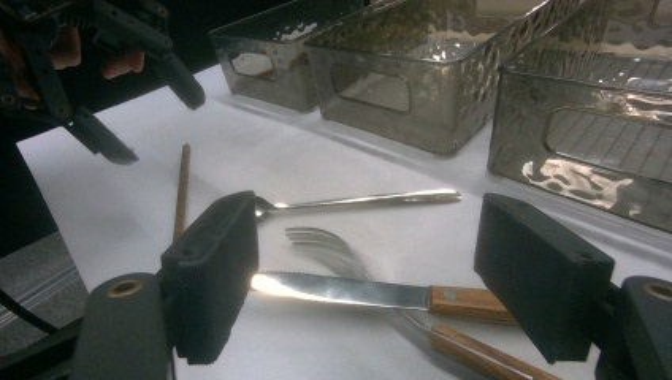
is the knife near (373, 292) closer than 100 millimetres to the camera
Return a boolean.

False

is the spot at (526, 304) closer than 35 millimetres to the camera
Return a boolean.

False

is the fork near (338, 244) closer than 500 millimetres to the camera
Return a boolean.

True

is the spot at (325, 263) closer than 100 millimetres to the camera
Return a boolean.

False

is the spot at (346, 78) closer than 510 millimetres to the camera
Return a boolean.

True

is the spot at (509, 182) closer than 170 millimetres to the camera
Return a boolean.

False

